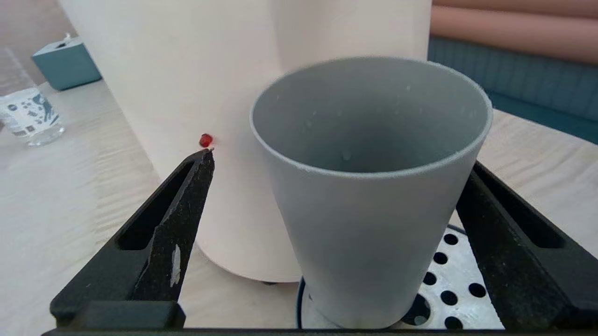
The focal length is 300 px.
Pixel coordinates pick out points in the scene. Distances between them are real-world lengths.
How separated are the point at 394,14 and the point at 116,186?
0.37m

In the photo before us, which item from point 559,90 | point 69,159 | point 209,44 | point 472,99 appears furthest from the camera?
point 559,90

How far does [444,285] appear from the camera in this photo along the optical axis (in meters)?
0.16

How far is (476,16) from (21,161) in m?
1.19

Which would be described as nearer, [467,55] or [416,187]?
[416,187]

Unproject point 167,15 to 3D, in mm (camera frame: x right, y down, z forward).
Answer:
(-51, -62, 120)

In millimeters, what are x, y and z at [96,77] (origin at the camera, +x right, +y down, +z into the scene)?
(-512, -243, 780)

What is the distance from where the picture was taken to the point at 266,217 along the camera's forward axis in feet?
0.59

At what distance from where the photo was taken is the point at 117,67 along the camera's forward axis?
14.9cm

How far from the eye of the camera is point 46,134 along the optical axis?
1.685 ft

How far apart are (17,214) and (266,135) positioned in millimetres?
420

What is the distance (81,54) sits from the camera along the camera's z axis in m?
0.75

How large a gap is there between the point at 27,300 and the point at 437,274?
0.33 metres

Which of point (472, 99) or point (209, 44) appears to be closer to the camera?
point (472, 99)

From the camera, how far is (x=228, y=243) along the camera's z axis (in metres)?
0.20

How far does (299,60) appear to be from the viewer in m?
0.13

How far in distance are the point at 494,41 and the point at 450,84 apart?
3.481 ft

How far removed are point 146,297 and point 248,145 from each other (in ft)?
0.29

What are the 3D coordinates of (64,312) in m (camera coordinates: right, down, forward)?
(-0.049, 0.030, 0.065)

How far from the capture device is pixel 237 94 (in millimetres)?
137

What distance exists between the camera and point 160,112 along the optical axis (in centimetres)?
15.1

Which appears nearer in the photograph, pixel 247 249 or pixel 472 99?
pixel 472 99

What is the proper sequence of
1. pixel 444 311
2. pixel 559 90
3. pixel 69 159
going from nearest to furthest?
pixel 444 311, pixel 69 159, pixel 559 90
